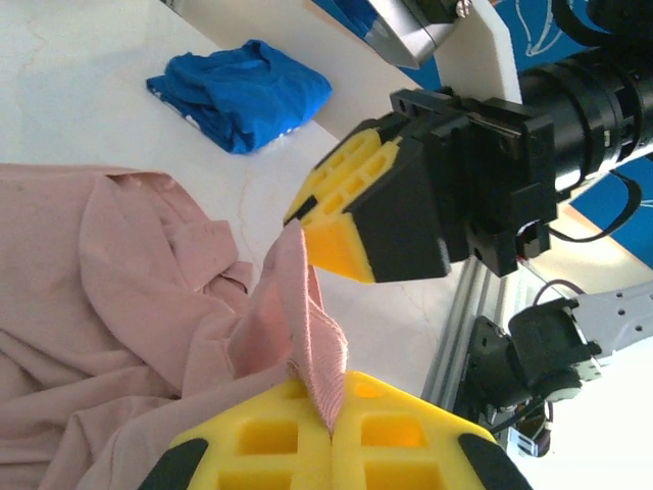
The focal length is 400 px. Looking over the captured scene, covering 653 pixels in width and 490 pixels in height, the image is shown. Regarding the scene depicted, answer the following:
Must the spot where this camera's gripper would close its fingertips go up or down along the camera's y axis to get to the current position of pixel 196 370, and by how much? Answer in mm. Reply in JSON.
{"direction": "down", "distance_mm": 54}

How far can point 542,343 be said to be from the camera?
38.9 cm

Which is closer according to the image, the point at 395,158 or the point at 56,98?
the point at 395,158

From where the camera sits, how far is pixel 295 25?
0.67 m

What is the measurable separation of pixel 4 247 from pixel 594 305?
0.51 m

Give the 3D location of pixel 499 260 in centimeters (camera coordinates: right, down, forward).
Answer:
(7.0, 0.7, 16.1)

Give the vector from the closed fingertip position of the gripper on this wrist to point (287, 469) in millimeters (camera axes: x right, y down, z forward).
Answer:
(-7, -2, -34)

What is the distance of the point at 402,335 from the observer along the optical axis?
18.75 inches

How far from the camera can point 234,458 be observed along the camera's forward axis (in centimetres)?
5.9

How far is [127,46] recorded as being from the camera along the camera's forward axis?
0.56 metres

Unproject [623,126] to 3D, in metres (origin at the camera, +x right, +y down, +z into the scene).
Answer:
(0.125, -0.050, 0.167)

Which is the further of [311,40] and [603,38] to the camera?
[311,40]

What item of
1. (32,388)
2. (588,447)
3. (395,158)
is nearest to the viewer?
(395,158)

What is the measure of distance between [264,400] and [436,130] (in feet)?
0.38

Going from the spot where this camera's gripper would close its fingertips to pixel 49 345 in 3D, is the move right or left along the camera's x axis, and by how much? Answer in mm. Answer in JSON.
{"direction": "left", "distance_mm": 187}

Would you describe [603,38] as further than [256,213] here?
No

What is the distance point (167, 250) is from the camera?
36.5 centimetres

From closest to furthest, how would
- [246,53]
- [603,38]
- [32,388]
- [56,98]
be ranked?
1. [603,38]
2. [32,388]
3. [56,98]
4. [246,53]

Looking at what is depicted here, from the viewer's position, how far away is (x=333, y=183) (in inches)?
7.15

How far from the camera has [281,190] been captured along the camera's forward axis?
529mm

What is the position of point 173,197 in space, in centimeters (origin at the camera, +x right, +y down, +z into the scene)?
(-16.4, -5.0, 42.8)

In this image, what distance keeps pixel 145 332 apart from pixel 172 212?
0.15 metres

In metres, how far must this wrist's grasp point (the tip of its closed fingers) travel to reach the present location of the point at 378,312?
0.40

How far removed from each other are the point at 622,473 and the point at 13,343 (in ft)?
2.23

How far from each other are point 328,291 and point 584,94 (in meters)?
0.34

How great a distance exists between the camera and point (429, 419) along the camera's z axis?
0.227 ft

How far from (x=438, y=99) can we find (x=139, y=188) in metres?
0.33
